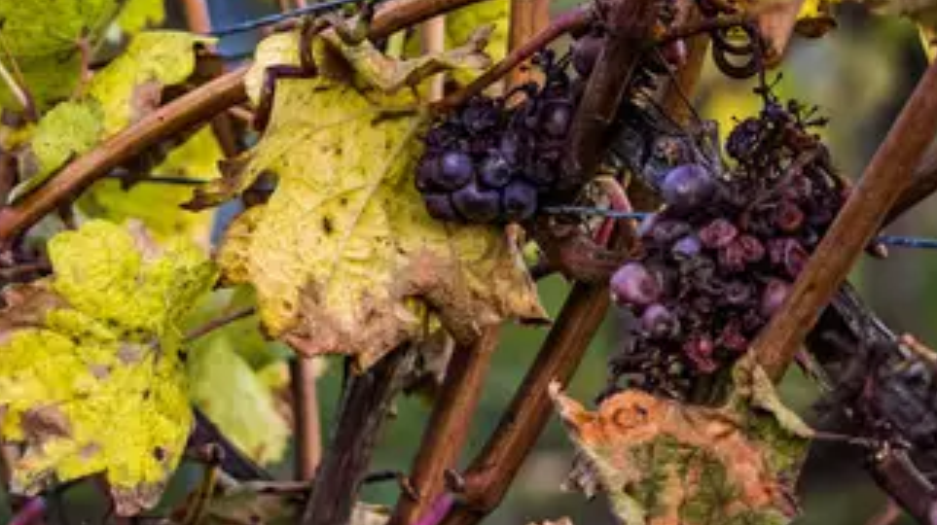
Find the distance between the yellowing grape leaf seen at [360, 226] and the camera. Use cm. about 79.3 cm
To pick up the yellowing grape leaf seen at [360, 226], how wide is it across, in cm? about 8.4 cm
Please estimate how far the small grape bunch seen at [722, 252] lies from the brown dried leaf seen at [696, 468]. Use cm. about 5.0 cm
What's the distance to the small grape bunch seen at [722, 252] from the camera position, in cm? about 71.8 cm
